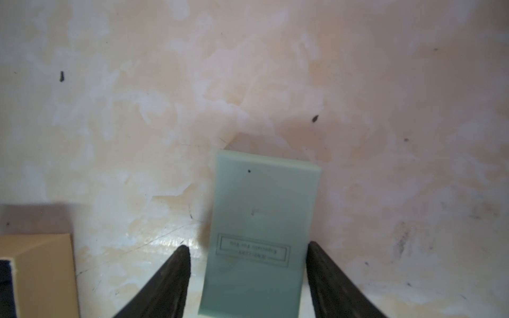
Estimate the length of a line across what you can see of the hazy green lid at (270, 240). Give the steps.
Actual size ≈ 4.8 cm
Endpoints: (210, 232), (307, 246)
Size in the image = √((307 − 210)² + (246 − 232)²) = 98 px
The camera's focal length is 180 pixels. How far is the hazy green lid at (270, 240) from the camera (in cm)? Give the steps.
Distance from the camera = focal length × actual size / size in the image = 180 × 4.8 / 98 = 8.8 cm
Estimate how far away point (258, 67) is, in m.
0.102
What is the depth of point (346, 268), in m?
0.103
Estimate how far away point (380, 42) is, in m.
0.096
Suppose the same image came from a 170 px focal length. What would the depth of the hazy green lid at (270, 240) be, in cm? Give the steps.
Distance from the camera = focal length × actual size / size in the image = 170 × 4.8 / 98 = 8.3 cm
